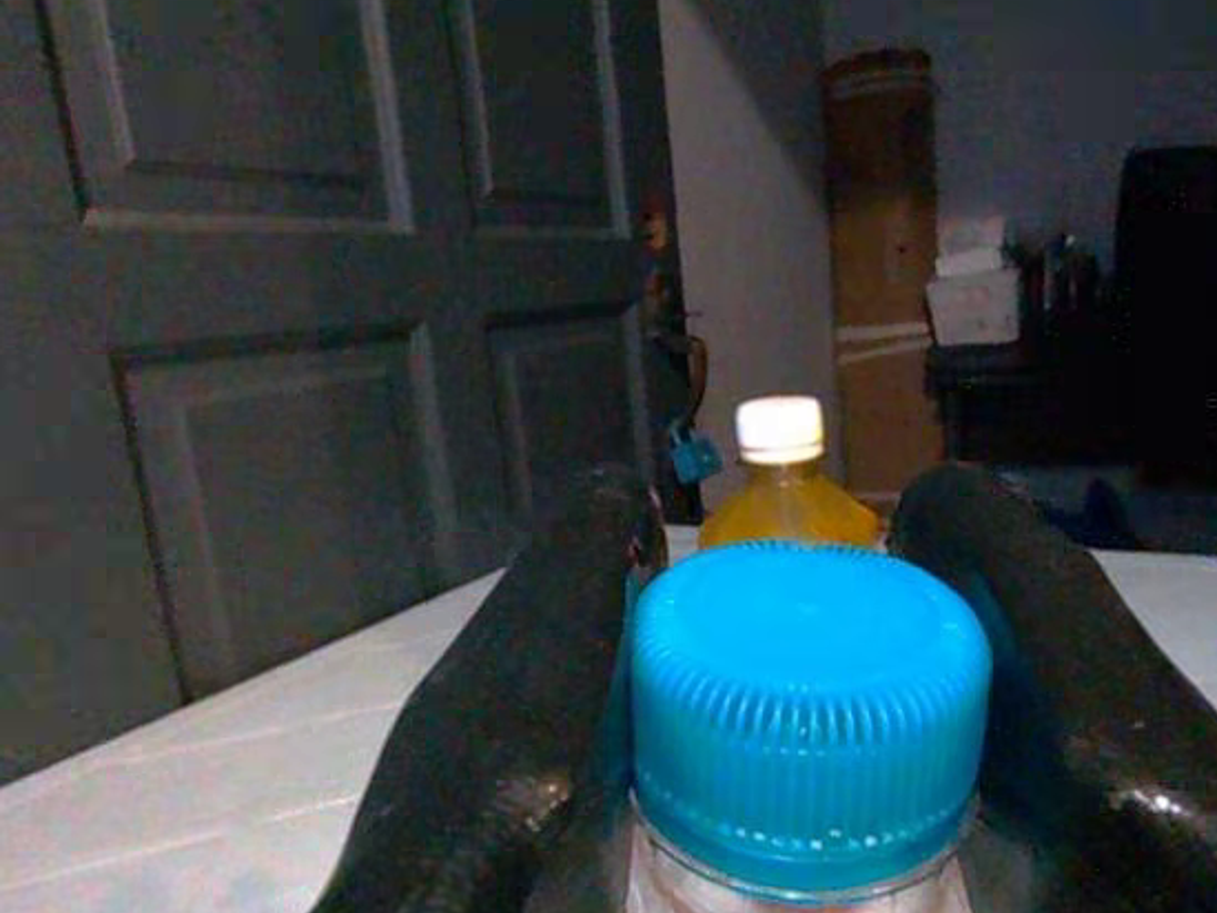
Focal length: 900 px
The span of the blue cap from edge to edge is 3 centimeters.
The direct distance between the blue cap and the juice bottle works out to 25 centimeters.
